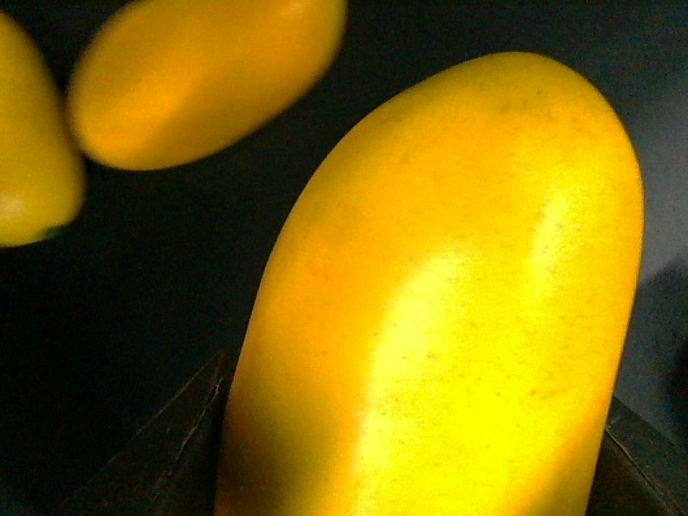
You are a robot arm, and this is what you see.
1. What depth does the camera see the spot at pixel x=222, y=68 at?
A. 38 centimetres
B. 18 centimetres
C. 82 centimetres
B
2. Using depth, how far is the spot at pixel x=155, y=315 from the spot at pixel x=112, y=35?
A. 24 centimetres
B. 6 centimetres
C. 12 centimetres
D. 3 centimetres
C
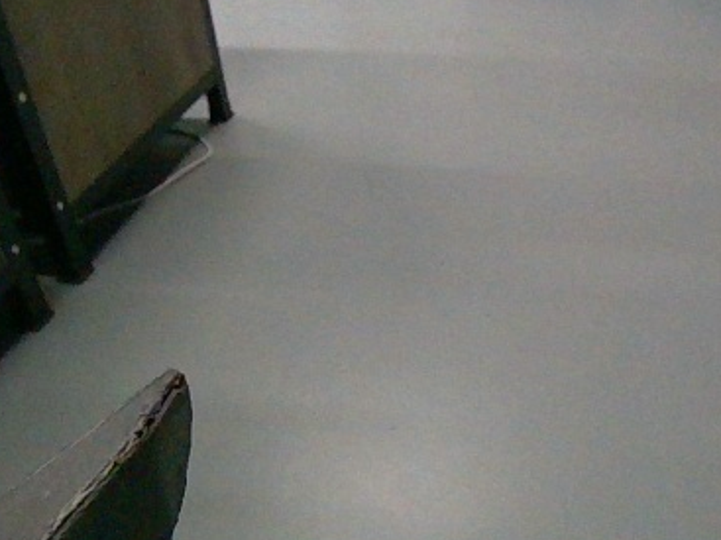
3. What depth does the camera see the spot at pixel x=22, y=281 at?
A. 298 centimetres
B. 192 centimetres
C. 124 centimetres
C
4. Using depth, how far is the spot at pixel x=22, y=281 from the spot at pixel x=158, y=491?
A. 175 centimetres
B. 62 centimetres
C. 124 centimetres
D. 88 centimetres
C
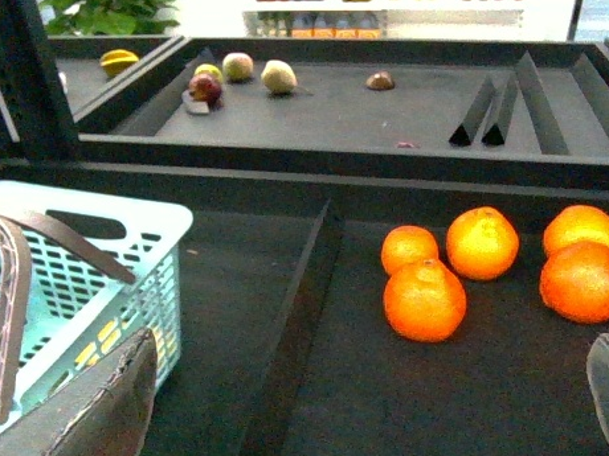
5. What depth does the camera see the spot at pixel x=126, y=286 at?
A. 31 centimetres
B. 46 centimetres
B
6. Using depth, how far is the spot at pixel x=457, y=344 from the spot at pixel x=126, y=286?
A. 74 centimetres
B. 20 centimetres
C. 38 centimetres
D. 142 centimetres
C
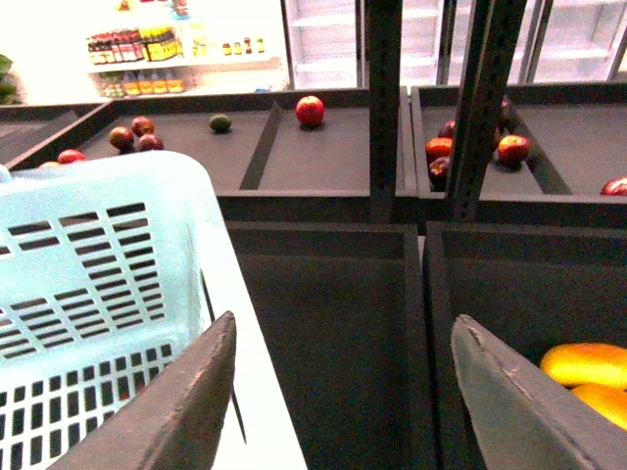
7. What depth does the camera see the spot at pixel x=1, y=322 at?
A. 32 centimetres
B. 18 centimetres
A
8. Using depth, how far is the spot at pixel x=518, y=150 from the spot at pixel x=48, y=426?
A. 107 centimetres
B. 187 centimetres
A
